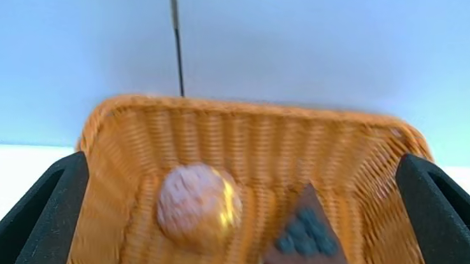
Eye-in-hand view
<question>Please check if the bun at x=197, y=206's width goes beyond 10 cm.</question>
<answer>No.</answer>
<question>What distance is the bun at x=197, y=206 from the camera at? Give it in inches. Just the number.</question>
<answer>13</answer>
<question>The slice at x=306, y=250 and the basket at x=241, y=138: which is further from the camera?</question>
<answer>basket</answer>
